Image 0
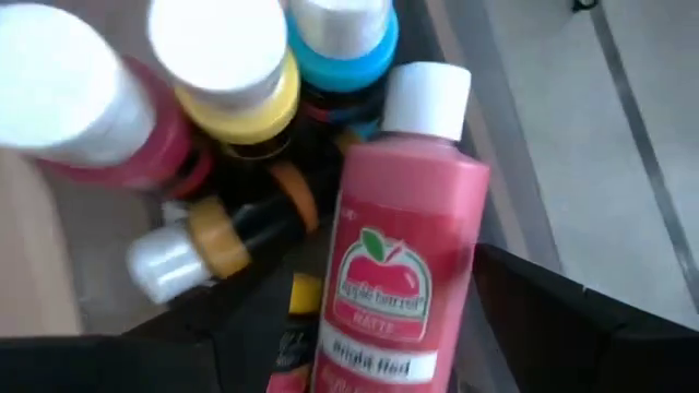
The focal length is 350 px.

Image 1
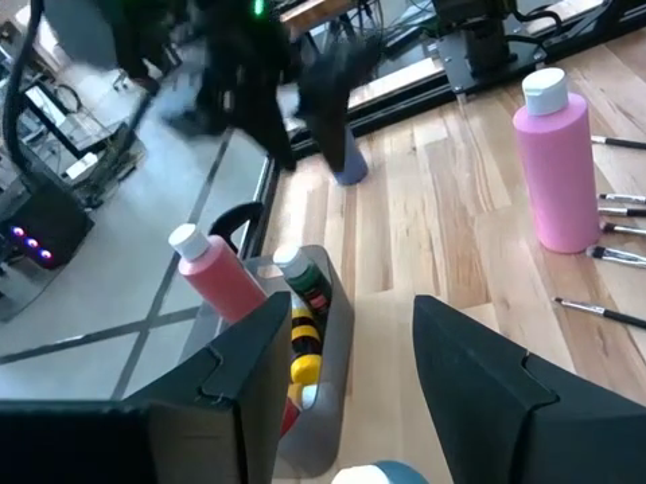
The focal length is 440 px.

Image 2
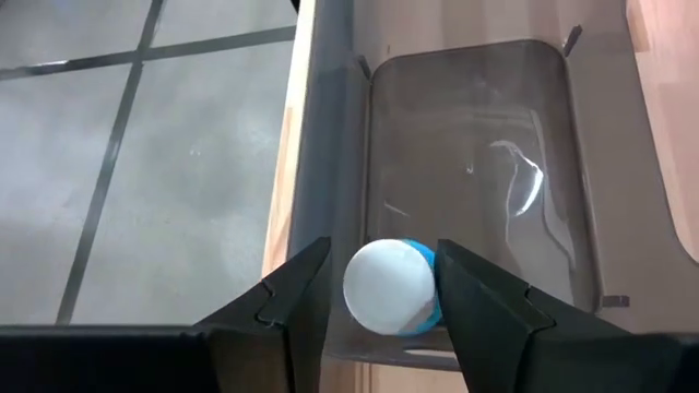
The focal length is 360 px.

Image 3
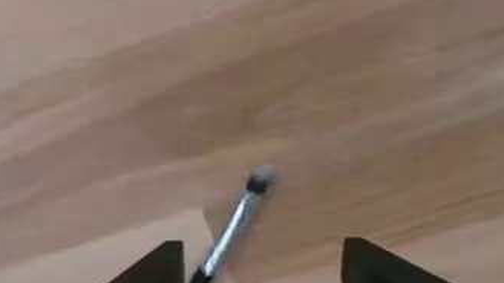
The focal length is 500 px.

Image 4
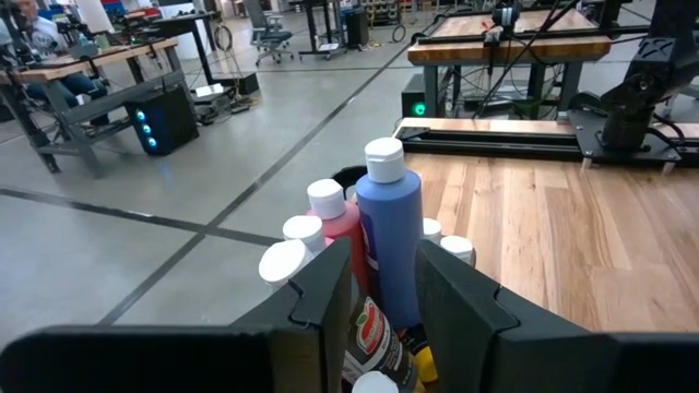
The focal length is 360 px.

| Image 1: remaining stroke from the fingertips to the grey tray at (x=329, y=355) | 227 mm. |
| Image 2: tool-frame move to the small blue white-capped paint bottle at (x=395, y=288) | Right by 2 mm / down by 4 mm / back by 8 mm. |
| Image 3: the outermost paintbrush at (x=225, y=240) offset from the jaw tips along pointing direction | 43 mm. |
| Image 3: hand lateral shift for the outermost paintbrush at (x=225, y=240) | Left by 10 mm. |
